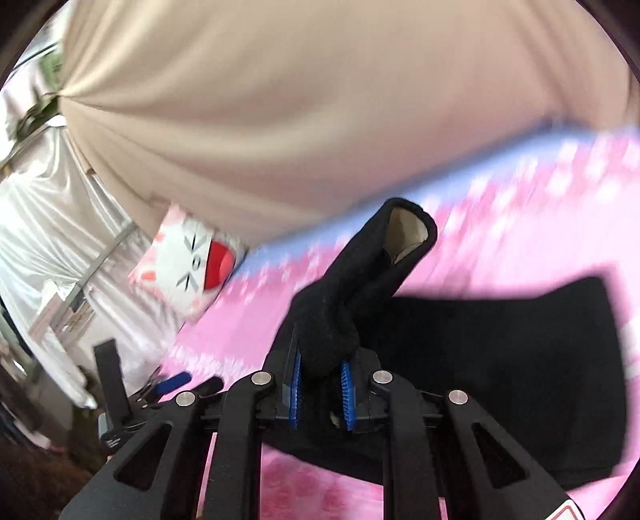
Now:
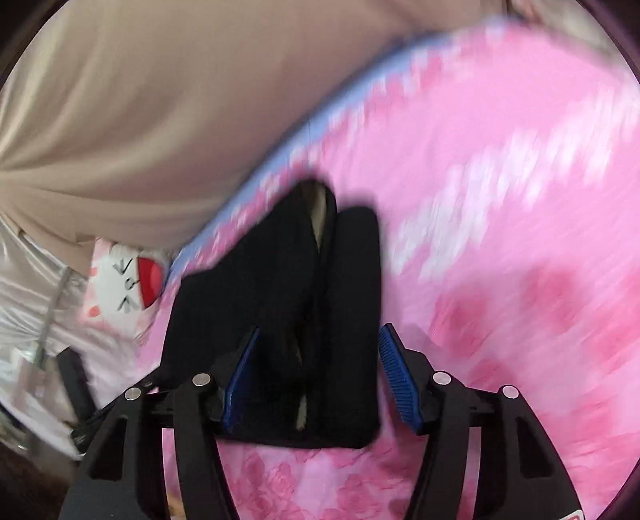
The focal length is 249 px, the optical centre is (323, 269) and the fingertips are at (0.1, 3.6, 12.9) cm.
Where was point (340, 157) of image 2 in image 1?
[488, 239]
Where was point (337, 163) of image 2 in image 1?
[484, 246]
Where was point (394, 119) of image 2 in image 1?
[545, 220]
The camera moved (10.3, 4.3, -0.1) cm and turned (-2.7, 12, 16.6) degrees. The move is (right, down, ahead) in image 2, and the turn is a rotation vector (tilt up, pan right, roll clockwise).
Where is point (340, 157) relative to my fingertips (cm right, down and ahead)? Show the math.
Match in image 1: (488, 239)
Lens distortion: too large to triangulate
Estimated depth ≈ 27.6 cm
Right of the camera ≈ 2.0 cm
Down from the camera ≈ -13.4 cm
From the fingertips = (right, down, depth) - fingertips = (2.0, -13.4, 27.6) - (0.1, 3.6, 12.9) = (1.9, -17.0, 14.7) cm
Would the fingertips close on that exact spot? no
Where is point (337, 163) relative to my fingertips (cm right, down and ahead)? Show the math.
Match in image 1: (484, 246)
Lens distortion: too large to triangulate
Estimated depth ≈ 27.5 cm
Right of the camera ≈ 1.6 cm
Down from the camera ≈ -12.5 cm
From the fingertips = (right, down, depth) - fingertips = (1.6, -12.5, 27.5) - (0.1, 3.6, 12.9) = (1.5, -16.1, 14.6) cm
Would the fingertips close on that exact spot? no
